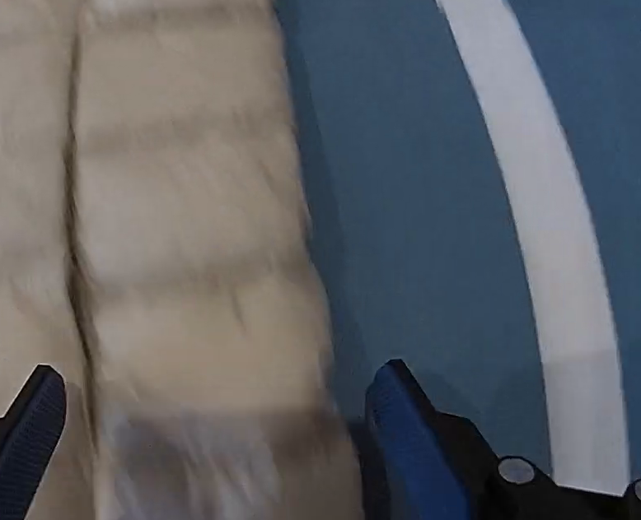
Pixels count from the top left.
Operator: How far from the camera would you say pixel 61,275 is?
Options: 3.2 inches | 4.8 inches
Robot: 4.8 inches
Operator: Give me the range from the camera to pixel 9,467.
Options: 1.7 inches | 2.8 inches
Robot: 2.8 inches
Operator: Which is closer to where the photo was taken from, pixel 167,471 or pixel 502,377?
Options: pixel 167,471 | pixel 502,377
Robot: pixel 167,471
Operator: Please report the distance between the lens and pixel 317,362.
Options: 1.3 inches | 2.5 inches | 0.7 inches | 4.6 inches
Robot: 4.6 inches
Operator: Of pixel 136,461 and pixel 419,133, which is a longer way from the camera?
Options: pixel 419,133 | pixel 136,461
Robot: pixel 419,133
